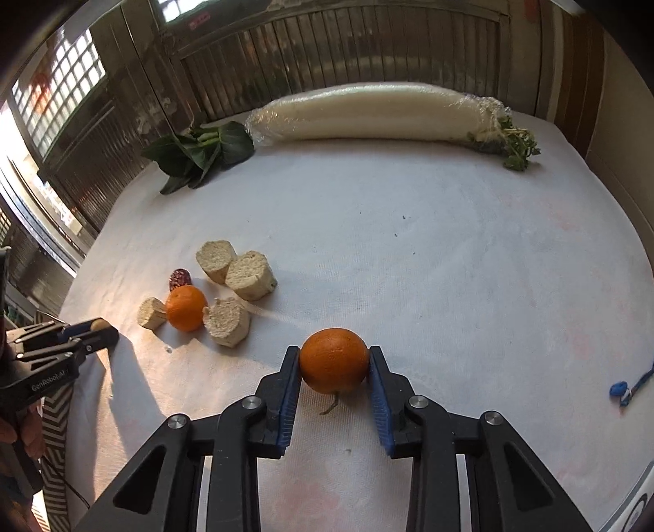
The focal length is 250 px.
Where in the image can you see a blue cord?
(622, 386)

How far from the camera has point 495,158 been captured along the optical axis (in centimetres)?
20.3

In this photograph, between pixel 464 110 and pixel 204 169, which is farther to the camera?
pixel 204 169

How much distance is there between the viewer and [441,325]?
0.131m

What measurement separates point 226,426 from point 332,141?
0.974ft

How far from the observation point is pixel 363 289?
0.502 ft

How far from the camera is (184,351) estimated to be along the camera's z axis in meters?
0.154

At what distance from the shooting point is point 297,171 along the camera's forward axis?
238 mm

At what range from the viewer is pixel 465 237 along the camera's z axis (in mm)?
158

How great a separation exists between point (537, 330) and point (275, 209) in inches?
8.75

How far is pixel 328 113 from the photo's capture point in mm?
227

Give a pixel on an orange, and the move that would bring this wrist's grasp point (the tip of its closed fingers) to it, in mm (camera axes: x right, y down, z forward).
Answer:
[334, 360], offset (1, -7, -26)

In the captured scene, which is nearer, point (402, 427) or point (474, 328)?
point (402, 427)

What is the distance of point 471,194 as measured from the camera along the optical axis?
0.180 metres

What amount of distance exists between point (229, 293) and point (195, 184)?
20.3 centimetres

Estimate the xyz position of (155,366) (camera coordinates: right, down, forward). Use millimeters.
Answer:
(-131, 57, 151)

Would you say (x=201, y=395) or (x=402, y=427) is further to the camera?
(x=201, y=395)

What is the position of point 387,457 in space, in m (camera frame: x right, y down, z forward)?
(0.029, 0.082, 0.101)

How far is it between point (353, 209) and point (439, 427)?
167mm
